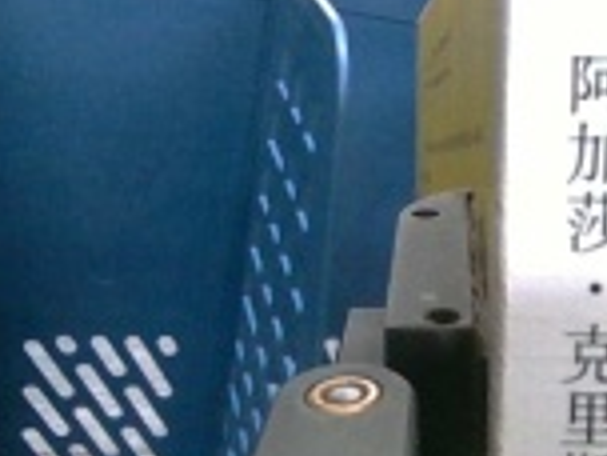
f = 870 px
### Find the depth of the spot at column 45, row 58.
It's 10 in away.

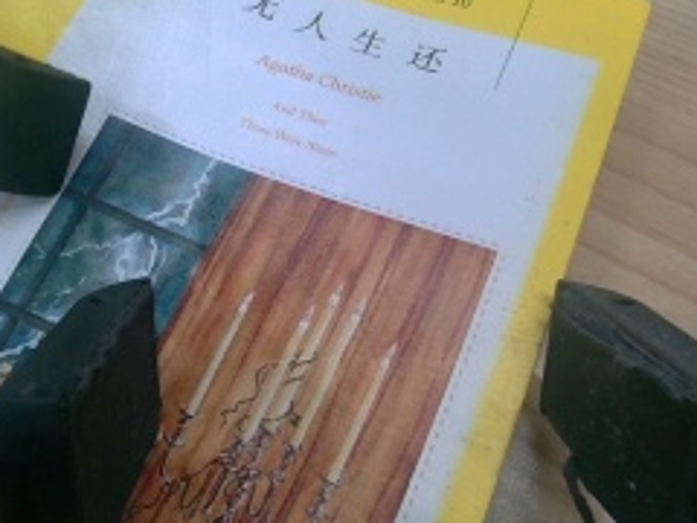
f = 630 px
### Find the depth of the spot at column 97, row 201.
It's 4 in away.

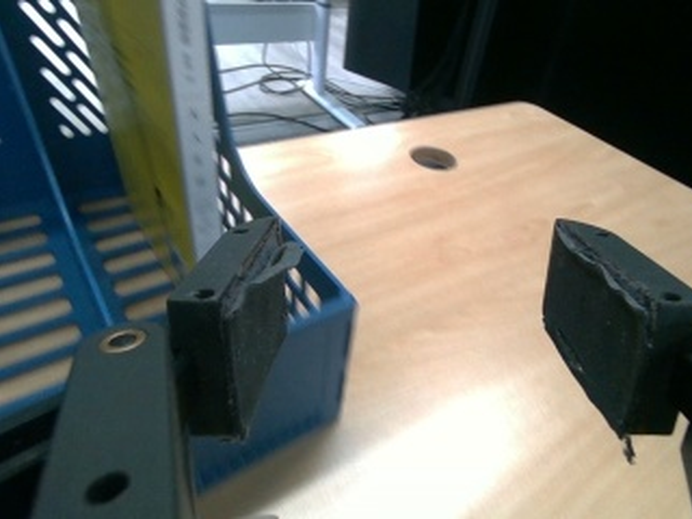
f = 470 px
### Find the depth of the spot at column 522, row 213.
It's 16 in away.

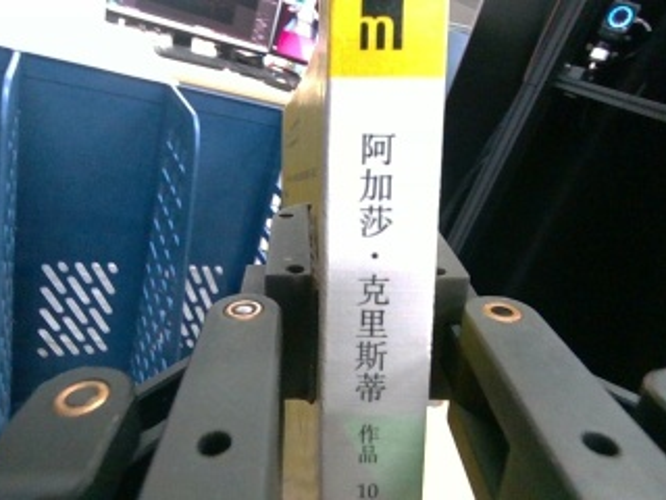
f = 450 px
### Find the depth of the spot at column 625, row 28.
It's 49 in away.

